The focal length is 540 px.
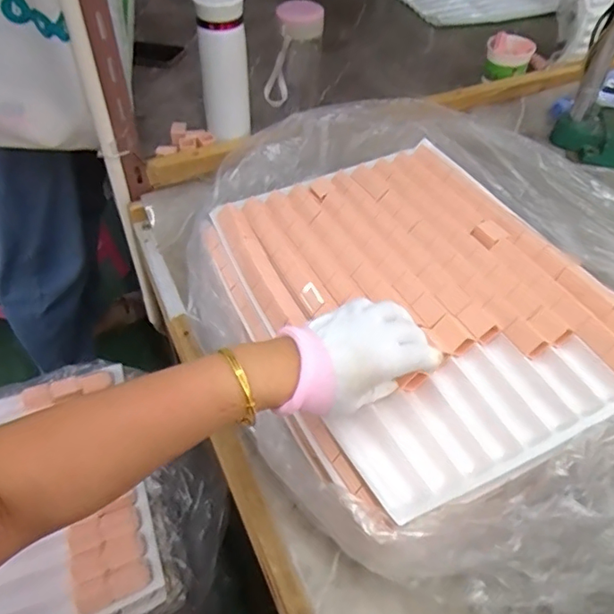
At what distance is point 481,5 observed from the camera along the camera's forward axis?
119.5cm

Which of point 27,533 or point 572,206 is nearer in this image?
point 27,533

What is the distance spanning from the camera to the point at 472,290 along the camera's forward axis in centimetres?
51.7

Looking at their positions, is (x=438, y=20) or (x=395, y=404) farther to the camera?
(x=438, y=20)

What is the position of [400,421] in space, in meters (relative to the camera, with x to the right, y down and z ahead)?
(0.075, 0.092, 0.440)

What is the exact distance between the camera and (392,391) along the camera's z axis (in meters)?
0.45

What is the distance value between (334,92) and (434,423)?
691 mm

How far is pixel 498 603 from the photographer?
1.370 feet

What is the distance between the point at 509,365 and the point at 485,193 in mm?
237

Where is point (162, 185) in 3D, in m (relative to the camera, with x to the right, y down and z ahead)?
(-0.207, -0.174, 0.756)

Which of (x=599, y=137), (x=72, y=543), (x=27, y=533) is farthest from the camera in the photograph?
(x=599, y=137)

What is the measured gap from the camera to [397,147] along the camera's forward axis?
678mm

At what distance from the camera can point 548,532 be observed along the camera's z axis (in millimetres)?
395

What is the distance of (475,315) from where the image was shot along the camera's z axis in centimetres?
49.7

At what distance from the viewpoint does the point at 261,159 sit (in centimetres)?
63.9

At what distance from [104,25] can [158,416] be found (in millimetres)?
477

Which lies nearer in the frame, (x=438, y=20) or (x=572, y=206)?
(x=572, y=206)

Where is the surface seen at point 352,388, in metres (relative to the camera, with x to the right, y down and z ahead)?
(0.032, 0.057, 0.387)

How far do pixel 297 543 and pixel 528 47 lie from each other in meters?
0.89

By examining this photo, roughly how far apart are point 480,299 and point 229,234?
10.49 inches

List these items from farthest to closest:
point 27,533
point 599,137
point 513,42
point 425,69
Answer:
point 425,69 → point 513,42 → point 599,137 → point 27,533

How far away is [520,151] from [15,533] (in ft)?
2.13

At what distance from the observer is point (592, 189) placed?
632mm
